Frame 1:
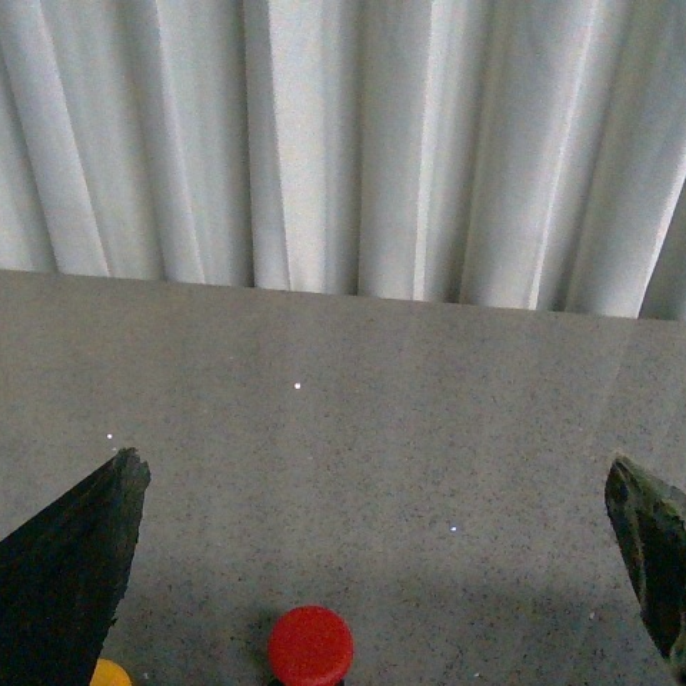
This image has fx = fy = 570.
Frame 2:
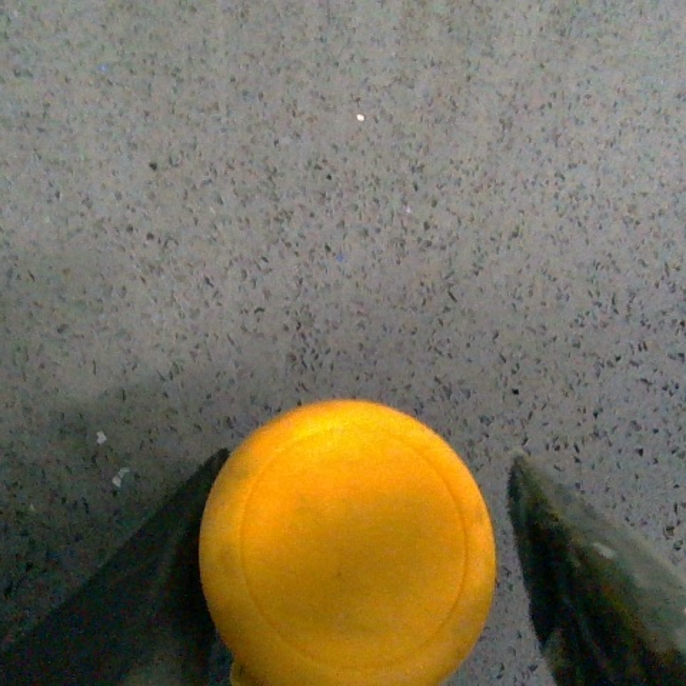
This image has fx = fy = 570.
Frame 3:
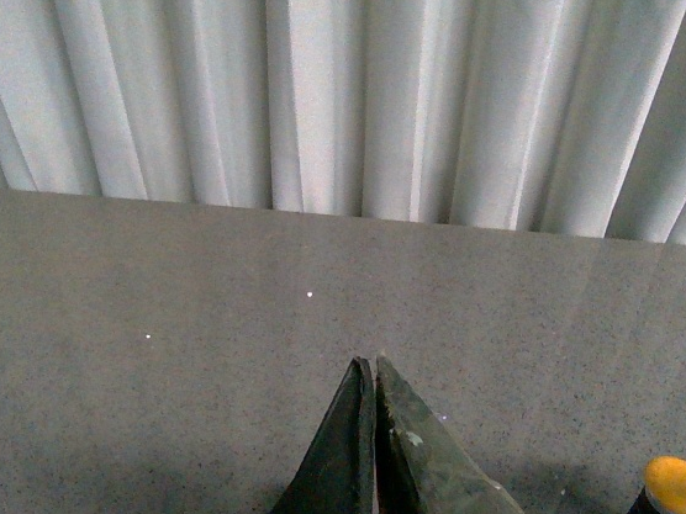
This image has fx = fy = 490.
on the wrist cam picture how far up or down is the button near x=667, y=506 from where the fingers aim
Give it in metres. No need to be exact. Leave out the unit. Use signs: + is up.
-0.16
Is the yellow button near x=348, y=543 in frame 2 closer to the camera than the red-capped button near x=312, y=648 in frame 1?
yes
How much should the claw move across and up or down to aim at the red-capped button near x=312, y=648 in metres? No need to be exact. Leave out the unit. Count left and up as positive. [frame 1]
[0.01, -0.17]
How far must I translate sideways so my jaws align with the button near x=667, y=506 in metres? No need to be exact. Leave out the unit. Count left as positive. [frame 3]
-0.17
